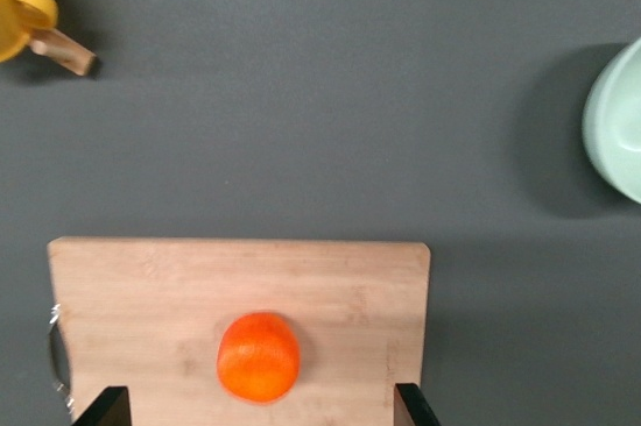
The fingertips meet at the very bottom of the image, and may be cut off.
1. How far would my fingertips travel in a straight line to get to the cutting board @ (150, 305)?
10.5 inches
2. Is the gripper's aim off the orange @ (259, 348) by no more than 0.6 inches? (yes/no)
no
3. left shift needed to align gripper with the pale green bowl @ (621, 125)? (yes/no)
no
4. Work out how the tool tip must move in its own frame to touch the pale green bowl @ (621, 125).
right by 10.3 inches; up by 5.4 inches; forward by 7.5 inches
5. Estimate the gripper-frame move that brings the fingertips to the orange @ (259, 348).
left by 0.6 inches; down by 1.4 inches; forward by 7.1 inches
